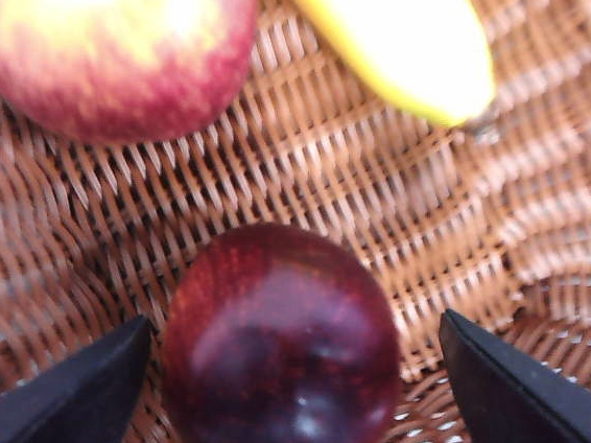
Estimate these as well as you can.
If the gripper had to move its fingertip point to the yellow banana, what x, y, z displacement in millimeters along the camera axes (x right, y down, z forward) would that be? Answer: (27, -83, 7)
vector from the fingertips to the apple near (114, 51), camera axes (x right, y down, z forward), in millimeters? Answer: (-39, -63, -24)
